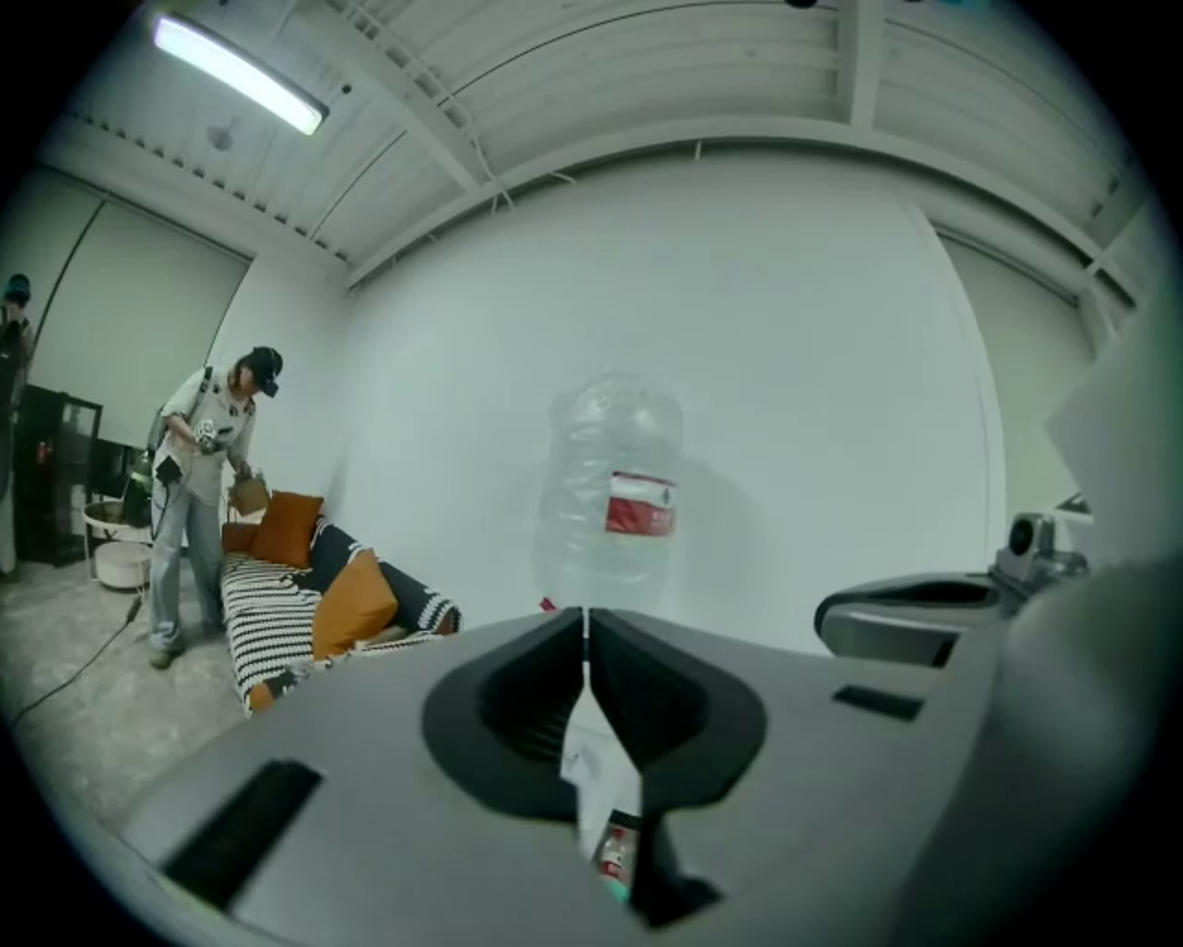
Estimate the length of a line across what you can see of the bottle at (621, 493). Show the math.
True span ~ 23.8 cm
Opposite edges: (545, 484), (675, 501)
Span in pixels = sqrt((675 - 545)**2 + (501 - 484)**2) = 131 px
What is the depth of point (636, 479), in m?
0.45
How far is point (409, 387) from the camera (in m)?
1.23
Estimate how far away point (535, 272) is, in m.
1.03
